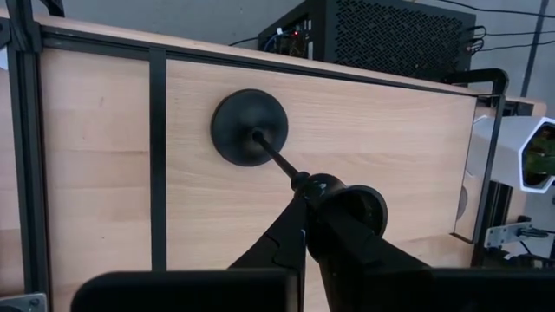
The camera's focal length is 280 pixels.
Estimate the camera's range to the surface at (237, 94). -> 9.5 inches or so.
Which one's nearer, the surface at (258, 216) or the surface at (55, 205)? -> The surface at (258, 216) is the nearer one.
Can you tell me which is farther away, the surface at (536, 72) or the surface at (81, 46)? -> It would be the surface at (536, 72).
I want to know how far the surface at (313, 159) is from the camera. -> Looks like 11.5 inches.
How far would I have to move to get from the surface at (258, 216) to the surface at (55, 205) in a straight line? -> 10.0 inches or so.
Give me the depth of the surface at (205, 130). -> About 9.5 inches from the camera.
